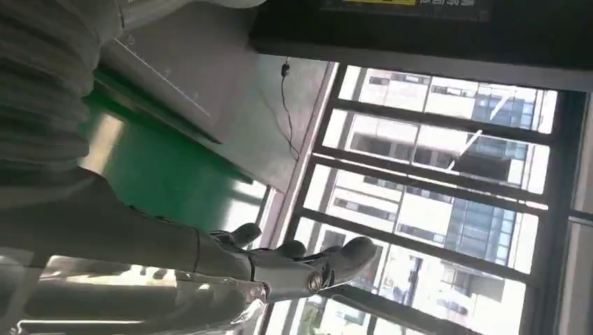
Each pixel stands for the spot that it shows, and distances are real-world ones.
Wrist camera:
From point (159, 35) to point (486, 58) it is 331 millimetres.
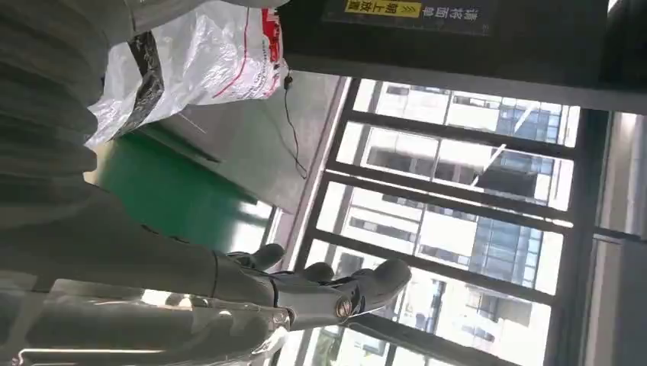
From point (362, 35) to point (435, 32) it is 85 millimetres.
